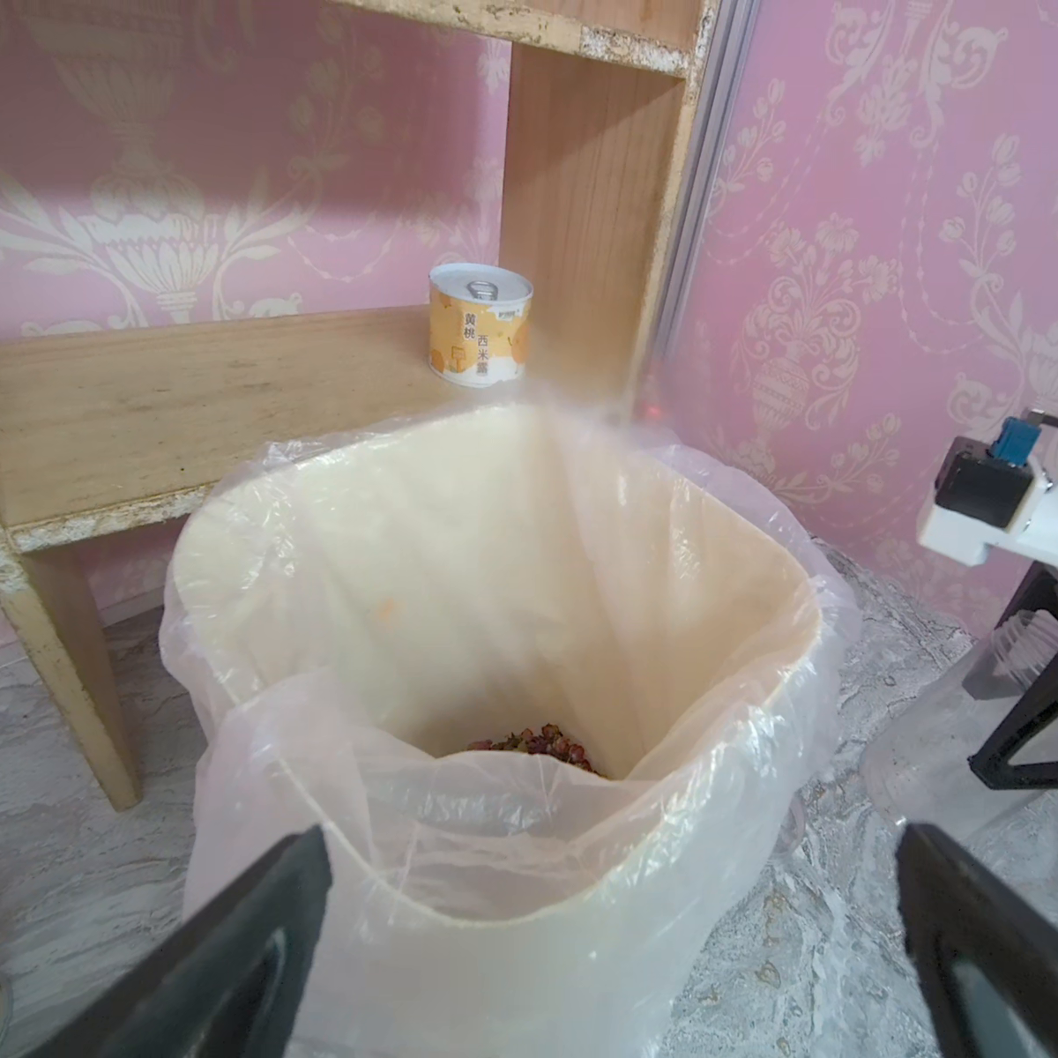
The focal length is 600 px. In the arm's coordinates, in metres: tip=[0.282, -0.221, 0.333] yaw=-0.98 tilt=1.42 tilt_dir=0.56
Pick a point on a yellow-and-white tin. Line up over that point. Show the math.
Yellow-and-white tin: at (480, 295)
Spot straight below the gripper: (550, 1036)
Offset right in the picture ≈ -0.085 m
Offset up in the picture ≈ 0.374 m
Picture right, in the arm's axes = (cos(yaw), sin(yaw)) = (cos(-0.98), sin(-0.98)) = (0.557, -0.830)
Picture up, in the arm's axes = (-sin(yaw), cos(yaw)) = (0.830, 0.557)
Move = offset right × picture right + offset up × picture up = -0.085 × (0.557, -0.830) + 0.374 × (0.830, 0.557) = (0.263, 0.279) m
New position = tip + move = (0.282, -0.221) + (0.263, 0.279) = (0.545, 0.058) m
Length of the move = √(0.263² + 0.279²) = 0.383 m
Already lined up (within 0.02 m)? 0.383 ≥ 0.02, so no
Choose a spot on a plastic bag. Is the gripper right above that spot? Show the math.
Plastic bag: at (434, 585)
Spot straight below the gripper: (550, 1036)
Offset right in the picture ≈ -0.077 m
Offset up in the picture ≈ 0.209 m
Picture right, in the arm's axes = (cos(yaw), sin(yaw)) = (cos(-0.98), sin(-0.98)) = (0.557, -0.830)
Picture up, in the arm's axes = (-sin(yaw), cos(yaw)) = (0.830, 0.557)
Move = offset right × picture right + offset up × picture up = -0.077 × (0.557, -0.830) + 0.209 × (0.830, 0.557) = (0.131, 0.180) m
New position = tip + move = (0.282, -0.221) + (0.131, 0.180) = (0.413, -0.041) m
Length of the move = √(0.131² + 0.180²) = 0.223 m
Lined up (within 0.02 m)? 0.223 ≥ 0.02, so no
